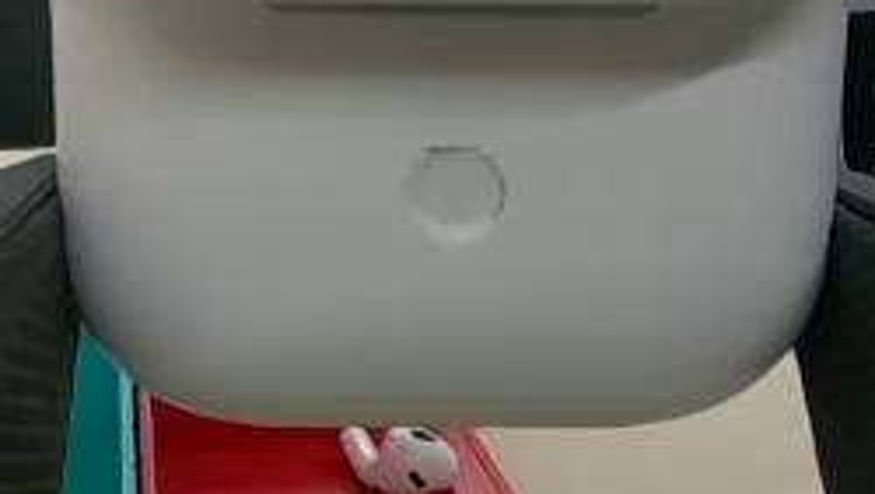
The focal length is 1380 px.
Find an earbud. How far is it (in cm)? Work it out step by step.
Pixel: (411, 464)
Edge pixels: (351, 462), (456, 462)
Size in pixels = 456 - 351 = 105 px
True size: about 2.5 cm
Distance from the camera = focal length * true size / size in pixels = 1380 * 2.5 / 105 = 32.9 cm
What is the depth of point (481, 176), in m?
0.084
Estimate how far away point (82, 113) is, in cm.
8.9
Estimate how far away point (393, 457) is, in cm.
31.3
